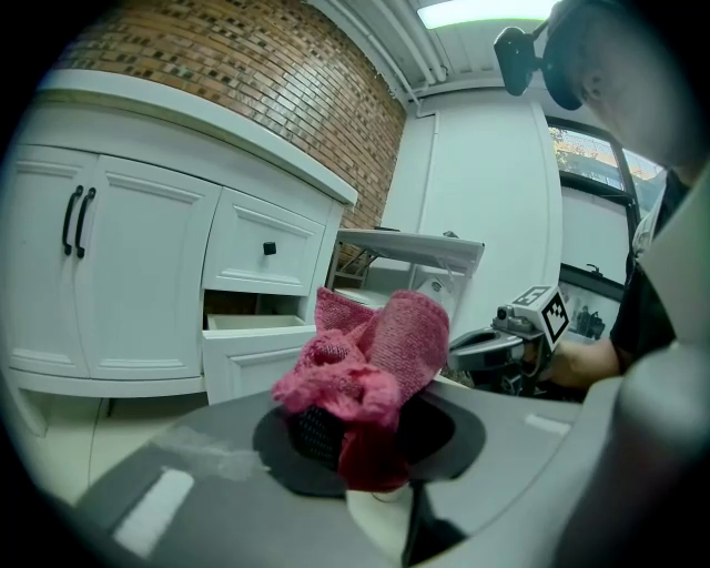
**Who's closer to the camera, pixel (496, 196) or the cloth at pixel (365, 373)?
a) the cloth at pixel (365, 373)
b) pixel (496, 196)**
a)

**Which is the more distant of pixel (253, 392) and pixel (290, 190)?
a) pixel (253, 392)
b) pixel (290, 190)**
b)

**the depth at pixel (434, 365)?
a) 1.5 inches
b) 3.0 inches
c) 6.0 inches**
b)

